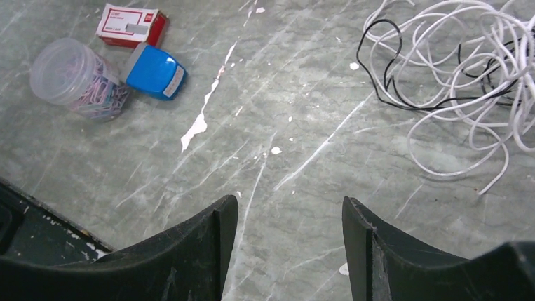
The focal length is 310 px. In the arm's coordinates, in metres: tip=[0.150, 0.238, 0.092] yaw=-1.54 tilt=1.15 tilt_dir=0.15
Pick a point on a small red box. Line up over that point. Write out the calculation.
Small red box: at (130, 26)
Where the gripper would land: (321, 220)
Offset right in the image ~ -0.189 m
Offset up in the image ~ 0.196 m
Image right, in the arm's axes = (cos(yaw), sin(yaw)) = (cos(-1.54), sin(-1.54)) = (0.031, -1.000)
Image up, in the arm's axes = (-sin(yaw), cos(yaw)) = (1.000, 0.031)
Move = offset right * image right + offset up * image up = -0.189 * (0.031, -1.000) + 0.196 * (1.000, 0.031) = (0.190, 0.195) m
New position = tip + move = (0.150, 0.238) + (0.190, 0.195) = (0.340, 0.433) m
Distance to move = sqrt(0.190**2 + 0.195**2) = 0.272 m
Lined up already (within 0.02 m)? 0.272 >= 0.02, so no
